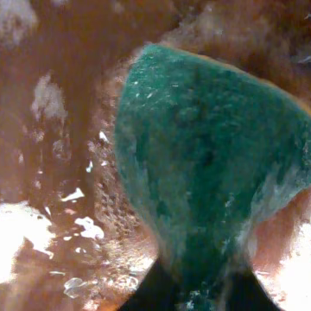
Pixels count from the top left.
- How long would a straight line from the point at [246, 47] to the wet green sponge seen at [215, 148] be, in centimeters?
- 3.5cm.
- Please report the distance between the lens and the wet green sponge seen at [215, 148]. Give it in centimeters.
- 7.6cm.
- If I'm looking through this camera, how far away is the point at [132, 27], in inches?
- 3.4in.
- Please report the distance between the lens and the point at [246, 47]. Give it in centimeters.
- 8.5cm.
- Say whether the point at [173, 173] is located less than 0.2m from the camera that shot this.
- Yes.
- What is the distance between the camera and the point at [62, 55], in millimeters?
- 91mm.
